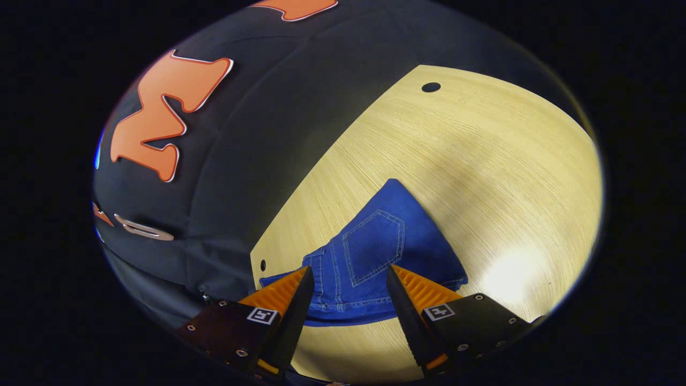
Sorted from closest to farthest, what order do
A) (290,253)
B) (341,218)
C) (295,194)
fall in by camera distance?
(341,218) < (290,253) < (295,194)

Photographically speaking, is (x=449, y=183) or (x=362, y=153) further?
(x=362, y=153)

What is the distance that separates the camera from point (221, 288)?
2.215 feet

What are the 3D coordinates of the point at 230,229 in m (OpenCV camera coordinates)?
(-0.458, 0.148, 0.571)

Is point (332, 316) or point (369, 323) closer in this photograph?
point (369, 323)

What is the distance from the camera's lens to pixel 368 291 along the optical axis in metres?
0.21

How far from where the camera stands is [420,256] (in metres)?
0.19

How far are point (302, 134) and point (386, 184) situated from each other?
11.32 inches

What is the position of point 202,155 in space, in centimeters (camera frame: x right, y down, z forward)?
(-35.2, -11.8, 30.4)

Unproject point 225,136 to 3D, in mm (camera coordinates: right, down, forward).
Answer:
(-282, -162, 311)

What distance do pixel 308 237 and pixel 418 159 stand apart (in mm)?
343

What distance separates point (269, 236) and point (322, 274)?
432mm

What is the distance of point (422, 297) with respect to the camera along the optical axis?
0.09 m

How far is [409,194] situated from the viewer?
0.833ft

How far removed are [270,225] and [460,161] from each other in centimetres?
69.6

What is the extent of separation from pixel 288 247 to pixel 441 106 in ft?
2.01

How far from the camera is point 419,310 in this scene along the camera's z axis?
7.2 cm

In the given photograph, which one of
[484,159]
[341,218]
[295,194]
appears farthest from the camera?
[295,194]

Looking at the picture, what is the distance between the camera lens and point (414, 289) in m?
0.10

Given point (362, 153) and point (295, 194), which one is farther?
point (295, 194)

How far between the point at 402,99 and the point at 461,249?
43.8 centimetres

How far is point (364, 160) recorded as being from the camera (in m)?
0.40

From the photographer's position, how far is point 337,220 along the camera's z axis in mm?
390
